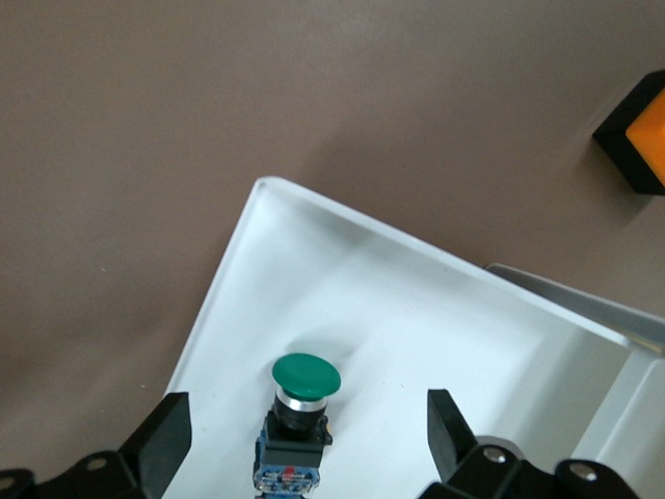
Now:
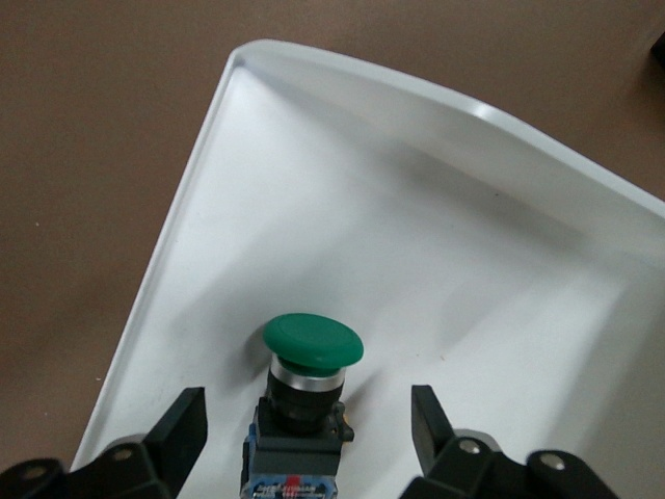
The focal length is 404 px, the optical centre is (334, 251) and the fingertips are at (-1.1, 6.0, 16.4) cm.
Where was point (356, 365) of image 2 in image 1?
[336, 393]
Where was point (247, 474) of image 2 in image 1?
[258, 464]
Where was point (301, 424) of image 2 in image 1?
[296, 432]
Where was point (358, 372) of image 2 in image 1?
[340, 395]
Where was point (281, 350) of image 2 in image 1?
[283, 383]
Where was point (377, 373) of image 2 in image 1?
[354, 395]
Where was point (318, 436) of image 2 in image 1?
[308, 440]
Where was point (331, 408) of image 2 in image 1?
[318, 421]
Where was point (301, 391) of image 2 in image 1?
[296, 411]
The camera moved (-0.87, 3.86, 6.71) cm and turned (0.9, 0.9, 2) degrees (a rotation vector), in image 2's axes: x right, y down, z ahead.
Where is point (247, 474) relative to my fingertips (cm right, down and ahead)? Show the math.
Same point in image 1: (258, 464)
Lens distortion: small
Corrected for the turn = (258, 464) rotated by (-0.9, -0.9, -2) degrees = (258, 475)
Shift in x = 258 − 247 = 11 px
Pixels from centre = 258 − 334 = -76 px
Depth = (focal length × move right − pixels from centre × move ahead) / shift = (404 × (-0.87) − (-76) × 6.71) / 11 = (-351.48 − (-509.96)) / 11 = 158.48 / 11 = 14.4 cm
Right of the camera = (x − centre x) × depth / focal length = (247 − 334) × 14.4 / 404 = -3.1 cm
Down from the camera = (y − centre y) × depth / focal length = (474 − 251) × 14.4 / 404 = 7.9 cm
Offset = (right, down, depth) − fingertips = (-3.1, 7.9, 14.4) − (-1.1, 6.0, 16.4) = (-2.0, 1.9, -2.0) cm
Would closing now pinch that exact spot? no
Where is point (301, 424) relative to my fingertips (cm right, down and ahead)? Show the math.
Same point in image 1: (296, 432)
Lens distortion: small, but the parallax is too slight for a reliable depth
Depth by eye ≈ 14.7 cm
Right of the camera = (x − centre x) × depth / focal length = (301 − 334) × 14.7 / 404 = -1.2 cm
Down from the camera = (y − centre y) × depth / focal length = (424 − 251) × 14.7 / 404 = 6.3 cm
Offset = (right, down, depth) − fingertips = (-1.2, 6.3, 14.7) − (-1.1, 6.0, 16.4) = (-0.1, 0.3, -1.7) cm
Would closing now pinch that exact spot? yes
